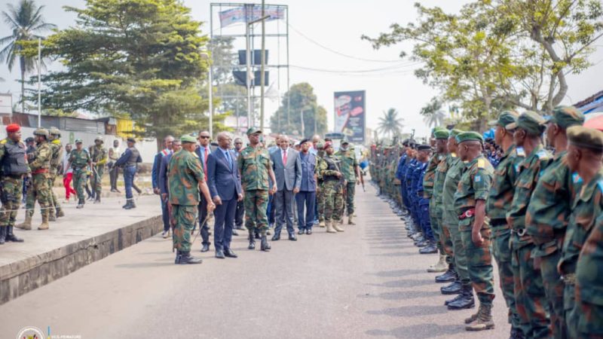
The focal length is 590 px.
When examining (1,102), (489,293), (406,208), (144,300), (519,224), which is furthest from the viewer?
(1,102)

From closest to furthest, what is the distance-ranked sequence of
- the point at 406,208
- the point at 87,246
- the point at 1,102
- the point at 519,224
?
the point at 519,224
the point at 87,246
the point at 406,208
the point at 1,102

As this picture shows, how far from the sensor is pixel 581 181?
348cm

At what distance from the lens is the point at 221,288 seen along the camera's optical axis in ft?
24.1

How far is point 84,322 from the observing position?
5824mm

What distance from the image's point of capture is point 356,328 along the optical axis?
5.59 metres

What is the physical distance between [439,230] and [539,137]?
3256 millimetres

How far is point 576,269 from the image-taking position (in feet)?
10.1

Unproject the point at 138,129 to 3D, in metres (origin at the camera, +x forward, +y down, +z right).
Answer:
(36.12, -2.45, -9.91)

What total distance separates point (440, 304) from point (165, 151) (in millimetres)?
7045

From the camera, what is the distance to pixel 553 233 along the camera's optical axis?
3.74 m

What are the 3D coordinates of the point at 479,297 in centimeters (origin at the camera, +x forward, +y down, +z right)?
(570, 123, 171)

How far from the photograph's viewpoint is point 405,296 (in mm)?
7000

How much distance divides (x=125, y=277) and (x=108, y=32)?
27.5m

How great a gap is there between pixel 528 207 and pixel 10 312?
5.30 meters

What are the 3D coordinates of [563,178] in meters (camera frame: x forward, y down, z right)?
(3.67, 0.05, 1.61)

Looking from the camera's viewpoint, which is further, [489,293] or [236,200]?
[236,200]

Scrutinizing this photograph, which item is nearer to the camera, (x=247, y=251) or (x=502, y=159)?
(x=502, y=159)

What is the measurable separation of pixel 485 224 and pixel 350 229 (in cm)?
810

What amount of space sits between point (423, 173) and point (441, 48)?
13076mm

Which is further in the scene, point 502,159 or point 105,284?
point 105,284

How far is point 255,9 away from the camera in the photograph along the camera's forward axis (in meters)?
53.1

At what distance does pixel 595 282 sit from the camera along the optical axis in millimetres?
2793
